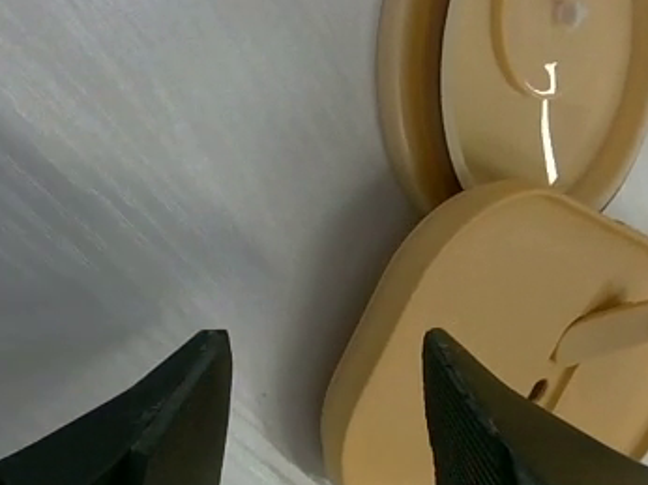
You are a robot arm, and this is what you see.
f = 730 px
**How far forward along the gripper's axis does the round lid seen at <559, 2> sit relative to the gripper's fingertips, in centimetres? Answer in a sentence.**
Measured along the approach axis, the fingertips are short of the round lid seen at <559, 2> by 10.1 centimetres.

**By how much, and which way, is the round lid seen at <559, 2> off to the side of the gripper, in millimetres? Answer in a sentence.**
The side-to-side move that centers the gripper on the round lid seen at <559, 2> is 65 millimetres right.

